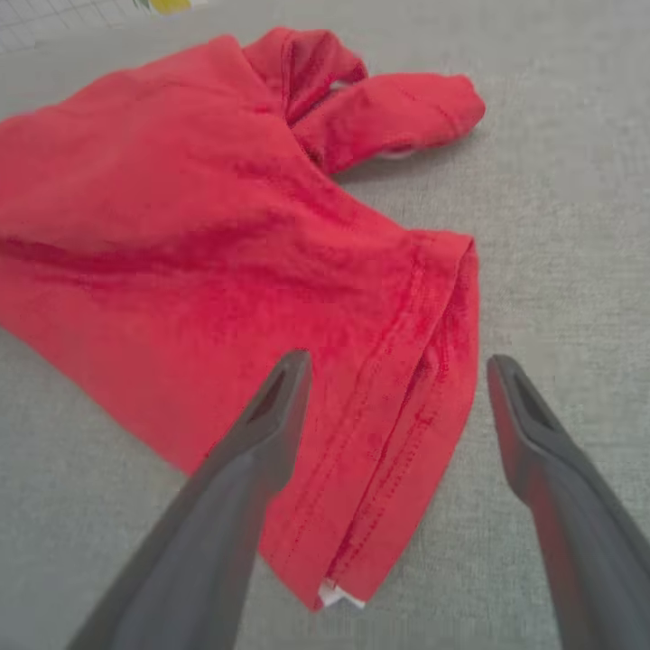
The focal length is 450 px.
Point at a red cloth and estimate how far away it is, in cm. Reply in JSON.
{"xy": [147, 233], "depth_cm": 17.3}
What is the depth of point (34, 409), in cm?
19.8
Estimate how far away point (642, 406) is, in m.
0.144
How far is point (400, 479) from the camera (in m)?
0.148
